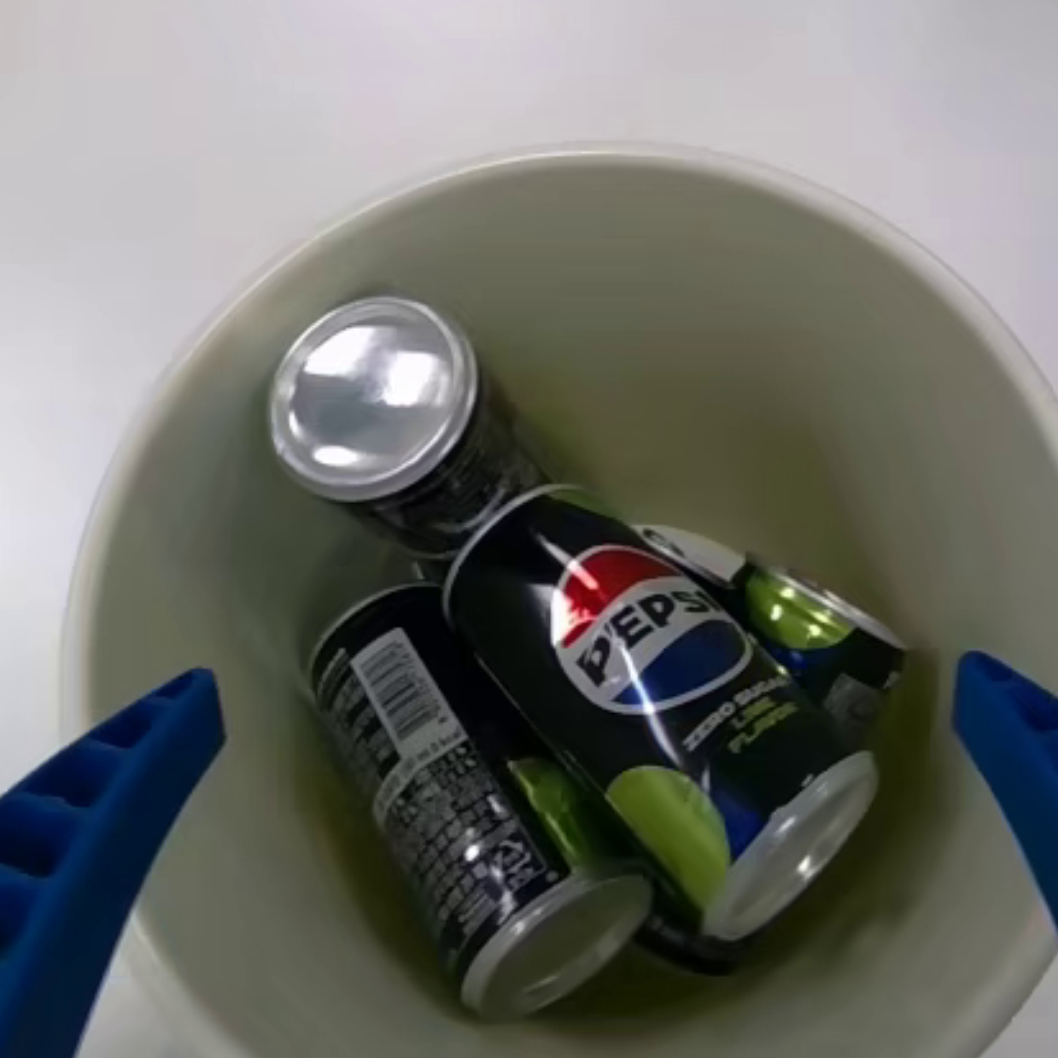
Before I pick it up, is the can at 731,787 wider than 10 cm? no
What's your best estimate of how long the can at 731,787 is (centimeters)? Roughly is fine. Approximately 11 cm.
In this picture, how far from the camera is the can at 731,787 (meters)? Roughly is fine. About 0.21 m from the camera.
